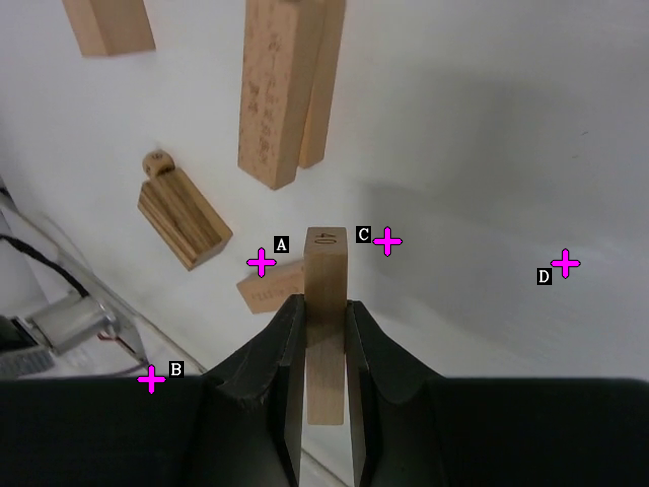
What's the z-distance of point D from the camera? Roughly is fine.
Around 142 millimetres.

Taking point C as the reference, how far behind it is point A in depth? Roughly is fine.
Around 75 millimetres.

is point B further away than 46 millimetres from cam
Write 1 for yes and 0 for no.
0

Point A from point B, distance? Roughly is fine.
Around 232 millimetres.

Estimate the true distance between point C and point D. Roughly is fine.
Around 74 millimetres.

